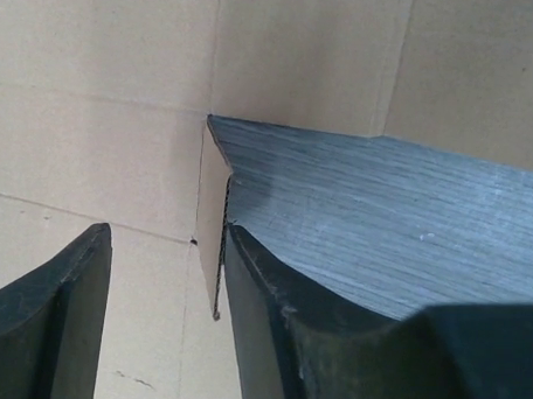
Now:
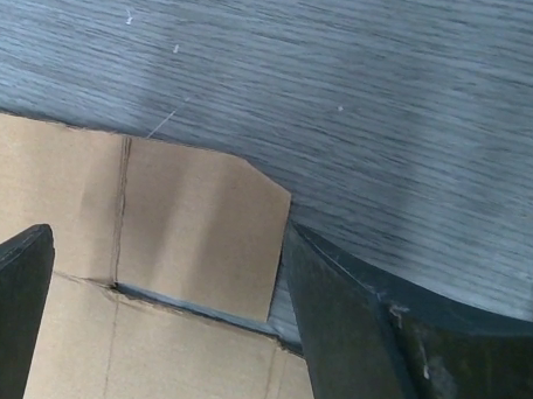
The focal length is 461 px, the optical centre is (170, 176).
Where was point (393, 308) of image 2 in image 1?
on the gripper
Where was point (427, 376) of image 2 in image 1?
on the gripper
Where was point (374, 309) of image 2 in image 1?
on the gripper
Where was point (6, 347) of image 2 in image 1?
on the gripper
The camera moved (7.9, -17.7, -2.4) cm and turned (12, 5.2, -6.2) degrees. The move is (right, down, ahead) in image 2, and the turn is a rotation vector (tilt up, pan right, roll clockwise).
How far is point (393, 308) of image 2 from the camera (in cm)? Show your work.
In image 1: it moves with the camera, so can't triangulate
Depth ≈ 7.9 cm
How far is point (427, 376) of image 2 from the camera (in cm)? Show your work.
In image 1: it moves with the camera, so can't triangulate
Depth ≈ 6.5 cm
